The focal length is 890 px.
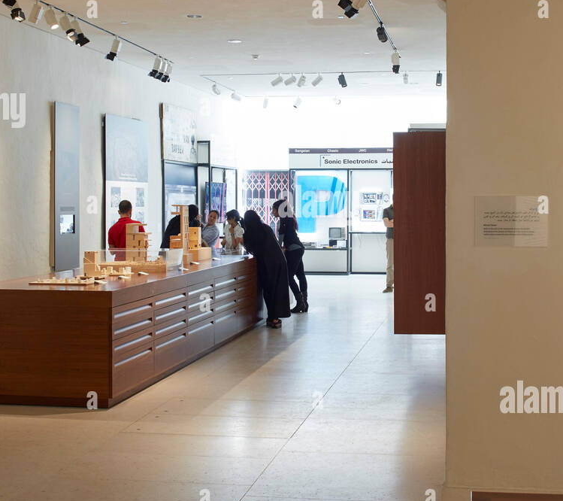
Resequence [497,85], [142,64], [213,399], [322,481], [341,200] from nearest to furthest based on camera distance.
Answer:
1. [497,85]
2. [322,481]
3. [213,399]
4. [142,64]
5. [341,200]

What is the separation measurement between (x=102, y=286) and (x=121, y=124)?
6.17 m

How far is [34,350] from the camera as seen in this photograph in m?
6.93

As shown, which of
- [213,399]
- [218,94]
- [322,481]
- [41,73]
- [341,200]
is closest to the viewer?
[322,481]

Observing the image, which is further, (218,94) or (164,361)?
(218,94)

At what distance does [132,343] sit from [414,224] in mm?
2811

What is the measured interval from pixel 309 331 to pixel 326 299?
3.54 m

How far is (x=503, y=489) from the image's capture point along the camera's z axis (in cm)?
374

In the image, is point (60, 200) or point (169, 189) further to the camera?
point (169, 189)

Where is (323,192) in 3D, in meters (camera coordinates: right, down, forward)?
(0.93, -1.27, 19.67)

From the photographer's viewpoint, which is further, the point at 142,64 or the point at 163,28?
the point at 142,64

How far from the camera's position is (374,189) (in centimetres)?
1945

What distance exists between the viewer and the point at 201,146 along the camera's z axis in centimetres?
1673

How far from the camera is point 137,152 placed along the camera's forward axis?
1356 centimetres

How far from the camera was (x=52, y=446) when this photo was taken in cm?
591

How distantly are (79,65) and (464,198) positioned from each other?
8.88m

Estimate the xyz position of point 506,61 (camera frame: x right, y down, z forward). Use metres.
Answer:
(0.94, -0.79, 3.67)

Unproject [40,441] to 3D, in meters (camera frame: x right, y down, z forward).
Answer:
(-1.60, 1.27, 6.04)

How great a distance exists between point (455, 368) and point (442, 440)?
7.65 ft

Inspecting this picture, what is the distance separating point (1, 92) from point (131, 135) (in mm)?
3540

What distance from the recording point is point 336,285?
16901 mm

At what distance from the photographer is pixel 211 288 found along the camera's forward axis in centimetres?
947

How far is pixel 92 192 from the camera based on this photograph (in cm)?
1199
